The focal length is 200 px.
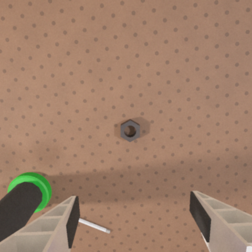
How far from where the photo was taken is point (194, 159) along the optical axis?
42.5 centimetres

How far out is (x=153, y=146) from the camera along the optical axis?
41.9cm

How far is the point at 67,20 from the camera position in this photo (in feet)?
1.21

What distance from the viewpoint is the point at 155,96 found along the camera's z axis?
39.8 centimetres

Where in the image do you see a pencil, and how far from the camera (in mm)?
(94,225), 449 mm

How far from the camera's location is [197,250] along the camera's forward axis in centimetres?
47.1

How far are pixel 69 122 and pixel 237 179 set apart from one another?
37.9 centimetres

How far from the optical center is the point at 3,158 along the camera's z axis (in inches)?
16.67

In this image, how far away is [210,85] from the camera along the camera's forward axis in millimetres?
394

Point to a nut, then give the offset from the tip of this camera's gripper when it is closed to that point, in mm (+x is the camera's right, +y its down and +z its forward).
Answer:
(132, 136), offset (6, -39, 245)

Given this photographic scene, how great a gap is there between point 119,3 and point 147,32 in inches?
2.82

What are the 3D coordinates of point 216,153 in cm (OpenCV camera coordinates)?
(19.1, 5.7, 42.2)

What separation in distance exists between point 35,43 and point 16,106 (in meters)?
0.13

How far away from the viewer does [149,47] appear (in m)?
0.38

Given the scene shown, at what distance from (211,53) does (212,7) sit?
0.264 ft

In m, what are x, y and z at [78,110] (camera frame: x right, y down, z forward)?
(-0.099, -0.032, 0.403)
